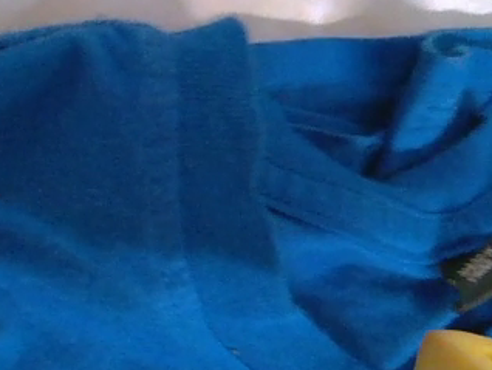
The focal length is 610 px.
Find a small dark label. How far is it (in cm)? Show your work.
Pixel: (477, 271)
Endpoints: (468, 254), (489, 301)
Size in pixels = √((489 - 468)² + (301 - 254)²) = 51 px
Actual size ≈ 1.2 cm
Distance from the camera = focal length · actual size / size in pixels = 610 · 1.2 / 51 = 14.4 cm
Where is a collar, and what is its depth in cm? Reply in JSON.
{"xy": [327, 191], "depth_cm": 12.6}
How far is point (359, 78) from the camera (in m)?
0.14
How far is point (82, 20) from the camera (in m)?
0.11
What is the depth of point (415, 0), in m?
0.16
